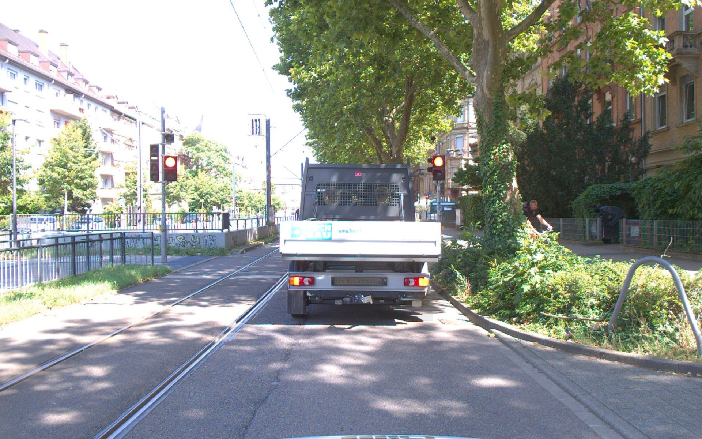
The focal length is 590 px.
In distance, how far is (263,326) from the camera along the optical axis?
8.07 m

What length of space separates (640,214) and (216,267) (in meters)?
13.6

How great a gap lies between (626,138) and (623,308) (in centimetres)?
2309

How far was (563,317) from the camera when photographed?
23.3 ft

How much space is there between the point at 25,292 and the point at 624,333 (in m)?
9.32

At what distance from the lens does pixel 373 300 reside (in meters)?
8.80

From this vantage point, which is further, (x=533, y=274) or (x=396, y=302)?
(x=396, y=302)

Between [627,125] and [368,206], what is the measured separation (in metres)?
21.7

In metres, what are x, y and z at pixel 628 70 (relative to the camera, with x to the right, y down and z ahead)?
(6.13, -3.13, 13.30)

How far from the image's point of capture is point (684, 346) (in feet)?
19.8

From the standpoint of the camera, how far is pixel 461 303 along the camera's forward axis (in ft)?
31.9

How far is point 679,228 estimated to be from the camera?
1830cm

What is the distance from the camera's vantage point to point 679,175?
16.3m

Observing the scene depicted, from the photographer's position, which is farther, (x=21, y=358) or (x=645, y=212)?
(x=645, y=212)

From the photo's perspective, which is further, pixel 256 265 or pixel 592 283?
pixel 256 265

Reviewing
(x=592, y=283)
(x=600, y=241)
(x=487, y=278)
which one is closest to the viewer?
(x=592, y=283)

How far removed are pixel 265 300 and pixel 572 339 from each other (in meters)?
5.43

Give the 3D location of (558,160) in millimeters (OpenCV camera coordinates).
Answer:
(8906, -2316, 26063)

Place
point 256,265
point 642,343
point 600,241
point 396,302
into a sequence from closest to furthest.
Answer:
1. point 642,343
2. point 396,302
3. point 256,265
4. point 600,241

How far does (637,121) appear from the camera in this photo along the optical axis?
30655 millimetres

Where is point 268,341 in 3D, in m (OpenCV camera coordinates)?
(-1.06, 1.44, 7.12)

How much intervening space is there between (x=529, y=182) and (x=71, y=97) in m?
57.2

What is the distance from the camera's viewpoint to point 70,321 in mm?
8392
